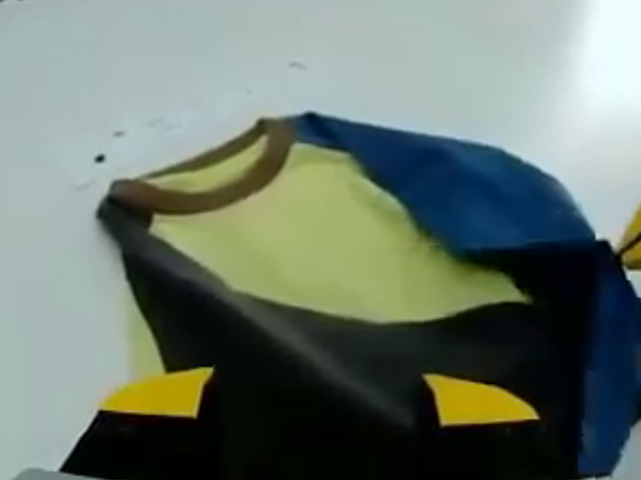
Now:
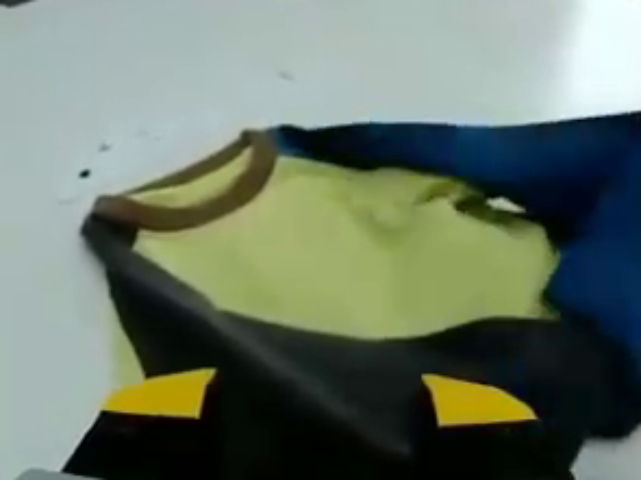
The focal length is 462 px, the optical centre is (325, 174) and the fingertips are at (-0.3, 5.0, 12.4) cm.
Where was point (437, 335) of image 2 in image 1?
[451, 318]
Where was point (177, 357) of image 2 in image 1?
[193, 336]
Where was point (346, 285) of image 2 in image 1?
[358, 269]
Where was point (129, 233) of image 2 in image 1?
[145, 216]
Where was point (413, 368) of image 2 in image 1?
[422, 358]
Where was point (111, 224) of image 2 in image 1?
[127, 208]
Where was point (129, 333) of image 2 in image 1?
[145, 313]
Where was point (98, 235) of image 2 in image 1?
[115, 218]
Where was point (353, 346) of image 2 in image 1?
[365, 330]
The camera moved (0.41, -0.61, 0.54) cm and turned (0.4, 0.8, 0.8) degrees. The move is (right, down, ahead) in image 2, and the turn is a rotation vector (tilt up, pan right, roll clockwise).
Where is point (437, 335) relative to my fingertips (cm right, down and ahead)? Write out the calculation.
In image 1: (451, 318)
Lens distortion: small
With the camera's turn undone = (451, 318) rotated by (-0.4, -0.8, -0.8) degrees = (446, 319)
Disparity in y = 319 - 335 = -16 px
Pixels from centre = 319 - 174 = 145 px
Depth = (focal length × move down - pixels from centre × move ahead) / disparity = (462 × (-0.61) - 145 × 0.54) / (-16) = (-281.82 - 78.3) / (-16) = -360.12 / (-16) = 22.5 cm
Right of the camera ≈ 5.8 cm
Down from the camera ≈ 8.4 cm
Offset = (right, down, depth) - fingertips = (5.8, 8.4, 22.5) - (-0.3, 5.0, 12.4) = (6.1, 3.4, 10.1) cm
Between the fingers? no
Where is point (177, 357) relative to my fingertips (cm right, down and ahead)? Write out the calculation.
In image 1: (193, 336)
Lens distortion: too large to triangulate
Depth ≈ 18.9 cm
Right of the camera ≈ -6.7 cm
Down from the camera ≈ 8.2 cm
Offset = (right, down, depth) - fingertips = (-6.7, 8.2, 18.9) - (-0.3, 5.0, 12.4) = (-6.4, 3.2, 6.5) cm
Between the fingers? no
